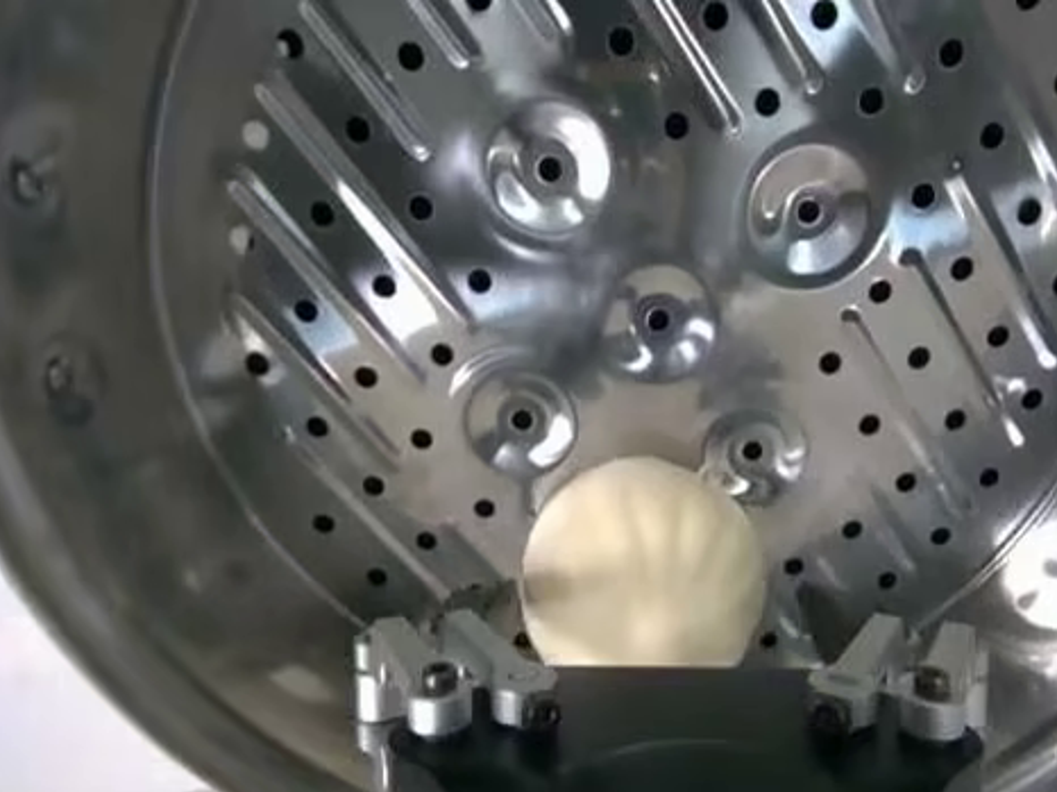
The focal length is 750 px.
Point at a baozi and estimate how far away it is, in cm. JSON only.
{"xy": [640, 566], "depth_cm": 22.4}
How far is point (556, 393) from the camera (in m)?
0.228
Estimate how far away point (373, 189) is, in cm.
20.4
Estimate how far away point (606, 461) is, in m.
0.237
